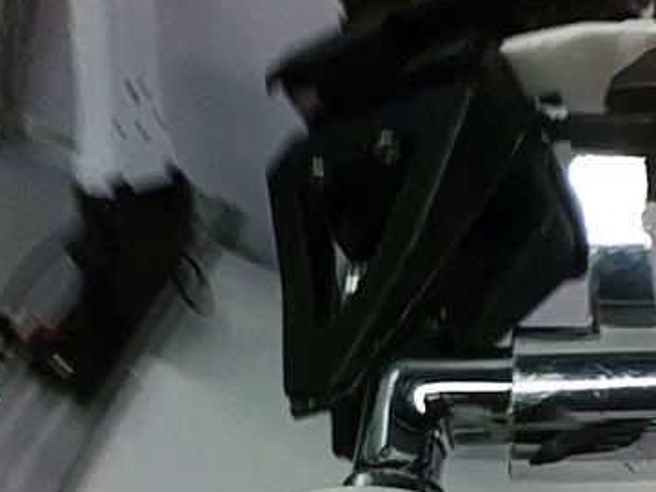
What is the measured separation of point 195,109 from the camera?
652mm

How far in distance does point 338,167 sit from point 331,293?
38 mm

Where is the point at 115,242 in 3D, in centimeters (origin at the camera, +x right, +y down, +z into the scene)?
(-16.0, -0.5, 45.6)

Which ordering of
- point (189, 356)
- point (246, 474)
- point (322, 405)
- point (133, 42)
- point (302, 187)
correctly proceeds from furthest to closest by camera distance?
point (189, 356)
point (246, 474)
point (133, 42)
point (302, 187)
point (322, 405)

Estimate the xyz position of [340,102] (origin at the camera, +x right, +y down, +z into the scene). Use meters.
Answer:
(0.003, -0.044, 0.187)

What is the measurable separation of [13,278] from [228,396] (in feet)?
0.81

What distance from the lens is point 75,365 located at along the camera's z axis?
509mm

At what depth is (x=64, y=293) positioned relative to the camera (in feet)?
1.89

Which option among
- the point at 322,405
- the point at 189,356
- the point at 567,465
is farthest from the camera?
the point at 189,356

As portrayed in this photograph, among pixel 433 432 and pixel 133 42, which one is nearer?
pixel 433 432

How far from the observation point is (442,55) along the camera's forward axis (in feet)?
0.53

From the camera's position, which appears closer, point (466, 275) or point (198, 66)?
point (466, 275)

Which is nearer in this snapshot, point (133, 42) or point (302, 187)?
point (302, 187)

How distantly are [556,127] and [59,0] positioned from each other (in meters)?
0.64

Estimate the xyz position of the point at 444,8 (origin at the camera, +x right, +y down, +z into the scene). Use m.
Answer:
(0.041, -0.088, 0.217)

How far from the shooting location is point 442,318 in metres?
0.13

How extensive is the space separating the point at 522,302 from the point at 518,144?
1.50 inches

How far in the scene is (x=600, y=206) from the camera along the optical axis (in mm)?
136

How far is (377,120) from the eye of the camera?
0.17 meters

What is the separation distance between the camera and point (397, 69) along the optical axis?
175 mm

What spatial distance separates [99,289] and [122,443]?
128 millimetres

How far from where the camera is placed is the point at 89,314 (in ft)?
1.77

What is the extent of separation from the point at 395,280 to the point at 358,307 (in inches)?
0.42
